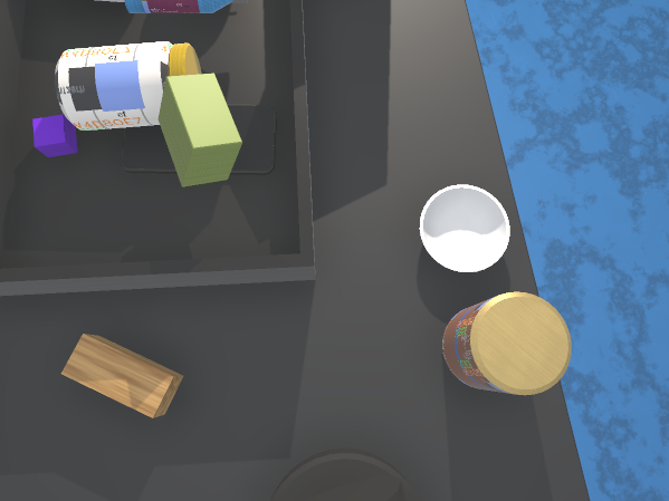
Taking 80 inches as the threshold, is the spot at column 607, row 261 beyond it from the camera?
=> nope
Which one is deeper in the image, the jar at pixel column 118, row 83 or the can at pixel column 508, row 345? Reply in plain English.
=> Of the can at pixel column 508, row 345 and the jar at pixel column 118, row 83, the more distant from the viewpoint is the jar.
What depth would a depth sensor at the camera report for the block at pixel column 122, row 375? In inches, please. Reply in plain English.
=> The camera sees the block at pixel column 122, row 375 at a depth of 18.8 inches.
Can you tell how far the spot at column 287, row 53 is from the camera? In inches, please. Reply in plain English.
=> The distance between the lens and the spot at column 287, row 53 is 22.7 inches.
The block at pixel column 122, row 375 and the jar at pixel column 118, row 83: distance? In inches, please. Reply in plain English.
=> Straight-line distance, the block at pixel column 122, row 375 to the jar at pixel column 118, row 83: 9.7 inches.
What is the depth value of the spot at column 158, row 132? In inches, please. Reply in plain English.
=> Looking through the camera, the spot at column 158, row 132 is about 21.6 inches away.
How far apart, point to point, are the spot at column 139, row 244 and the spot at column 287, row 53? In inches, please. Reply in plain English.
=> The spot at column 139, row 244 and the spot at column 287, row 53 sit about 9.6 inches from each other.
